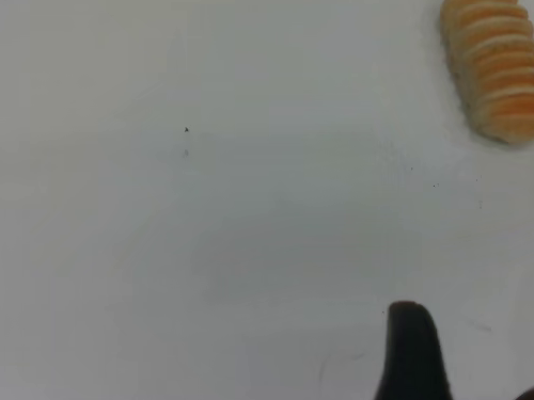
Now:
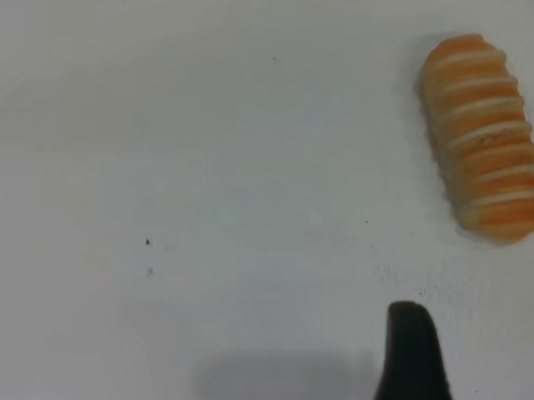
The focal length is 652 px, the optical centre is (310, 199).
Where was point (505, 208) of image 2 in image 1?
[514, 101]
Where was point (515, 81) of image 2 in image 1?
[525, 11]
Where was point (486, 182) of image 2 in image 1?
[496, 80]
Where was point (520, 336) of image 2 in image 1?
[528, 227]
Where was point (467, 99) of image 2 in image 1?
[480, 17]
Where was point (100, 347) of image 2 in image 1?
[134, 211]
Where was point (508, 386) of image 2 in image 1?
[516, 269]
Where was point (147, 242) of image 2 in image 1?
[186, 130]
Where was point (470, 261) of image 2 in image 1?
[481, 163]
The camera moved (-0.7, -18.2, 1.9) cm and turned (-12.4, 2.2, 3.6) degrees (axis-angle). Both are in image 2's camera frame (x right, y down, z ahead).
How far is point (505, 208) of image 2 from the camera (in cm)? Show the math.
Match in image 1: (514, 101)
Lens distortion: small
Without the rotation = (514, 101) rotated by (12.4, -2.2, -3.6) degrees = (487, -61)
Parallax in y = -61 − 208 = -269 px
Pixels from centre = -61 − 199 = -260 px
Depth = (focal length × move down − pixels from centre × move ahead) / parallax = (652 × (-18.2) − (-260) × 1.9) / (-269) = (-11866.4 − (-494)) / (-269) = -11372.4 / (-269) = 42.3 cm
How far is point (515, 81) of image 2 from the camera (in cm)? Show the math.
Match in image 1: (525, 11)
Lens distortion: small
Without the rotation = (525, 11) rotated by (12.4, -2.2, -3.6) degrees = (499, -165)
Parallax in y = -165 − 81 = -246 px
Pixels from centre = -165 − 199 = -364 px
Depth = (focal length × move down − pixels from centre × move ahead) / parallax = (652 × (-18.2) − (-364) × 1.9) / (-246) = (-11866.4 − (-691.6)) / (-246) = -11174.8 / (-246) = 45.4 cm
